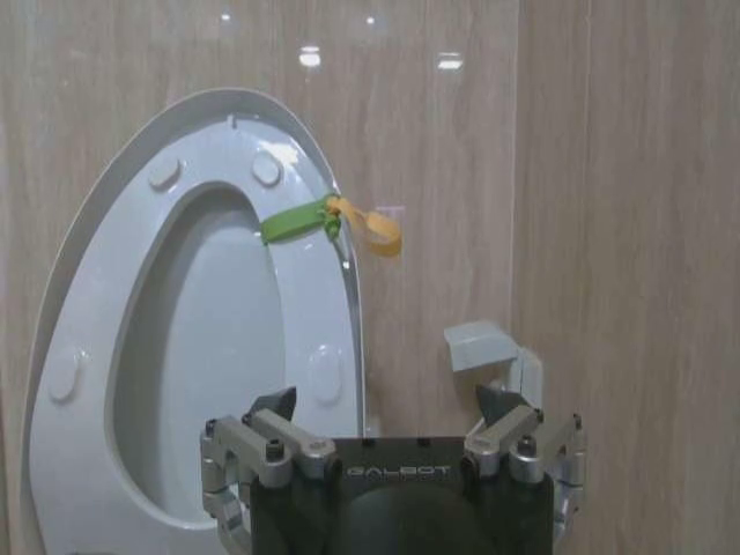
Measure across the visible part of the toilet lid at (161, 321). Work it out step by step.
Real size: about 36.6 cm
Endpoints: (39, 321), (359, 321)
Size in the image = 359 - 39 = 320 px
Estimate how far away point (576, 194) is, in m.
0.531
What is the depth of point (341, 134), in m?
0.752
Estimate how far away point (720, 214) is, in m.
0.312
